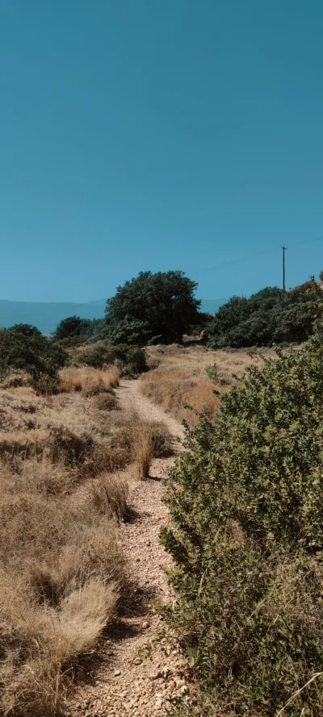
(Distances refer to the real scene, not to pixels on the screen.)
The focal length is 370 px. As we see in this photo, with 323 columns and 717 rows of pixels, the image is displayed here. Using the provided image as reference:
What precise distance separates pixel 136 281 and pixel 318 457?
117ft

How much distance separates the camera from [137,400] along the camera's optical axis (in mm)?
12453

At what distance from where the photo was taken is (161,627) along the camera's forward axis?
2.88 metres

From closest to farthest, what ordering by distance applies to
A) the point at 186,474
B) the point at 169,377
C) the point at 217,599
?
1. the point at 217,599
2. the point at 186,474
3. the point at 169,377

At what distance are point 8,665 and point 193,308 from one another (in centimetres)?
3571

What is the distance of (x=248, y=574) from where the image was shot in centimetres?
218

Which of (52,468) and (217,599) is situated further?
(52,468)

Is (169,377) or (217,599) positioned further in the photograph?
(169,377)

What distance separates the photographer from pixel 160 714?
2123 millimetres

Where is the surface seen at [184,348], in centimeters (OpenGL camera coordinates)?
(201, 92, -3222)

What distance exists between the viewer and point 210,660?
79.7 inches

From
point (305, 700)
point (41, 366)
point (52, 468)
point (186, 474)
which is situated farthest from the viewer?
point (41, 366)

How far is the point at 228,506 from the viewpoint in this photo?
9.77 feet

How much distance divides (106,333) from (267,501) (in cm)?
3152

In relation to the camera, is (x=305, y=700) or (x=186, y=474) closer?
(x=305, y=700)

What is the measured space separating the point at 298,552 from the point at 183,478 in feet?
4.99

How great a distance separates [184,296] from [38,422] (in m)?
30.7

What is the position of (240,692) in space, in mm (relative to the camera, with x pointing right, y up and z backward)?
(381, -1617, -1785)

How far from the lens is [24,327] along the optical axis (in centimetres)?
2630

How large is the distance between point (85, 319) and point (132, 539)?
172 feet

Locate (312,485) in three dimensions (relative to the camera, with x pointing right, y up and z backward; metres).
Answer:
(0.98, -0.83, -2.40)

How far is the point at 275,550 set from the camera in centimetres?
256

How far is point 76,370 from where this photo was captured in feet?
47.8
